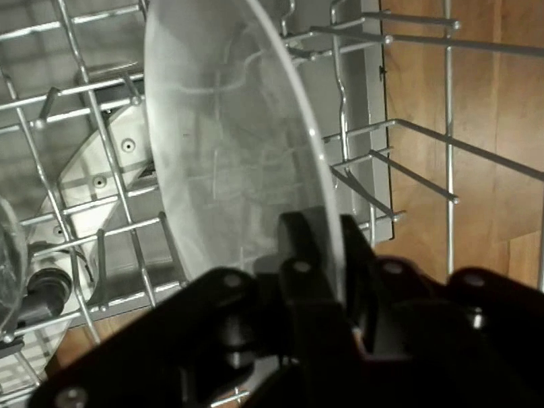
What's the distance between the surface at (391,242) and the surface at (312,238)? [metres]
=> 1.029 metres.
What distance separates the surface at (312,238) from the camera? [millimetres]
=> 154 millimetres.
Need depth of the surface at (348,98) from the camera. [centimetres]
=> 75.0 centimetres.
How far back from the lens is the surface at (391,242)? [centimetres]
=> 114.8 centimetres.
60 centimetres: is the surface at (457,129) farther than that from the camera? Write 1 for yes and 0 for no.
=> 1
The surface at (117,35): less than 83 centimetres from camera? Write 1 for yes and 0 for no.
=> 1
